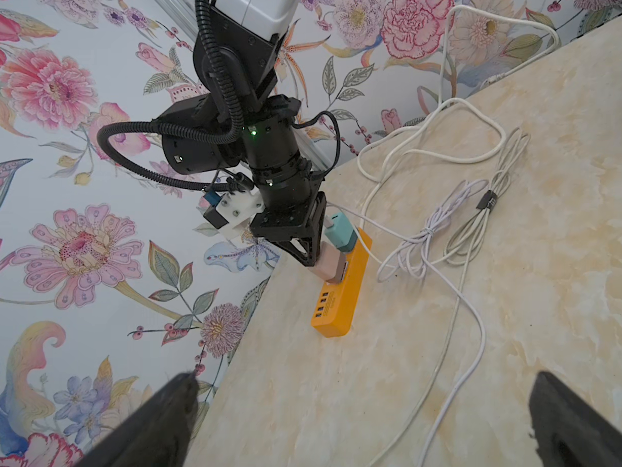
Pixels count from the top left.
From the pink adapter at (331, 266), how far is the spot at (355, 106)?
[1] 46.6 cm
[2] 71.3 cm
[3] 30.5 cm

1

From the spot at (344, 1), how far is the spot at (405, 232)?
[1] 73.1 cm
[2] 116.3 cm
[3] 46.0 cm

3

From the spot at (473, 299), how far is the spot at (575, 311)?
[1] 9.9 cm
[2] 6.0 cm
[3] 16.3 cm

1

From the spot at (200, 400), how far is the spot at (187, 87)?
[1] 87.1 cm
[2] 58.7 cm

2

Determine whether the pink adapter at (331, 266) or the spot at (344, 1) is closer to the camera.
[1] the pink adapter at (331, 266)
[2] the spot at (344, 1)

1

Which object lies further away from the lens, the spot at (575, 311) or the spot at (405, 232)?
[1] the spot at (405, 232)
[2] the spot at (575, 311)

1

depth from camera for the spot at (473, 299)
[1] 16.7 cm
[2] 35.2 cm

2

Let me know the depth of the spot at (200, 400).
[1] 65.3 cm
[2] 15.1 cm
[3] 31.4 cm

1

